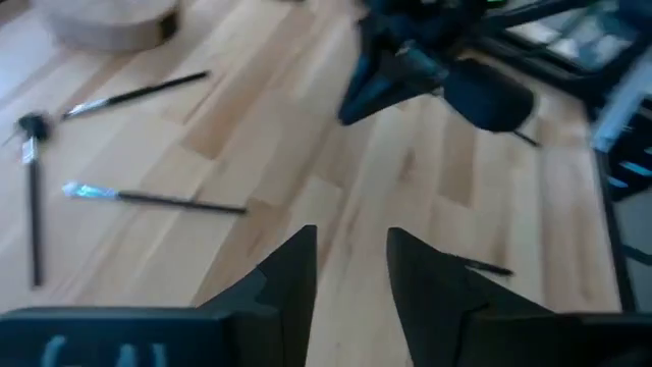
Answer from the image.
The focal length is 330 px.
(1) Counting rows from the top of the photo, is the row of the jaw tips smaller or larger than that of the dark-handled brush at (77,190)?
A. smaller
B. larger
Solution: B.
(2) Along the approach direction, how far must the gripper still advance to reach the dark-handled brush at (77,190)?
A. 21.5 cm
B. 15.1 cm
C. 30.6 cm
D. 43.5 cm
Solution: B.
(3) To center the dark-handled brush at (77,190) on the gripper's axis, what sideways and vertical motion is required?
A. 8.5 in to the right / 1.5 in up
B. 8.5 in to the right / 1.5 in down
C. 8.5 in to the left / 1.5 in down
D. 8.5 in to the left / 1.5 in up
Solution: C.
